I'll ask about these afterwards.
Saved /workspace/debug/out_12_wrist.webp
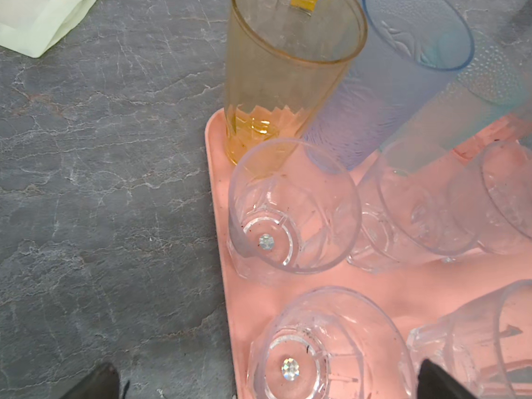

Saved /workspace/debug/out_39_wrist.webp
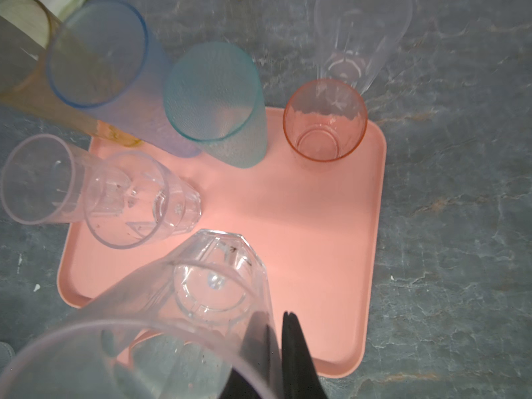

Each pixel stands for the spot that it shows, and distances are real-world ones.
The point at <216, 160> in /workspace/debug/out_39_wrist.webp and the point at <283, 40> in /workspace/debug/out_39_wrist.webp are 17.8cm apart.
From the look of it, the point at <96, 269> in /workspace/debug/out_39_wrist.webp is 29.9cm from the camera.
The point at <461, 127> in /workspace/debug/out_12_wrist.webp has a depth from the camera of 25.7cm.
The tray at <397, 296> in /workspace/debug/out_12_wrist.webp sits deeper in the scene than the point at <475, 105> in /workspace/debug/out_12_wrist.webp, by 4.6cm.
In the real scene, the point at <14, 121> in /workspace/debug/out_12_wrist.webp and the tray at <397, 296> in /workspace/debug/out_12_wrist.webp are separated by 35.6cm, point to point.
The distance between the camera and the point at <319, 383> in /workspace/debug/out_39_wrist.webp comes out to 6.0cm.
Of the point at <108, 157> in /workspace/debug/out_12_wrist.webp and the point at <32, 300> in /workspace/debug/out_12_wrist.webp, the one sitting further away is the point at <108, 157> in /workspace/debug/out_12_wrist.webp.
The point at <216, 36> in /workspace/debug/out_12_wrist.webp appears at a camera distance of 35.5cm.
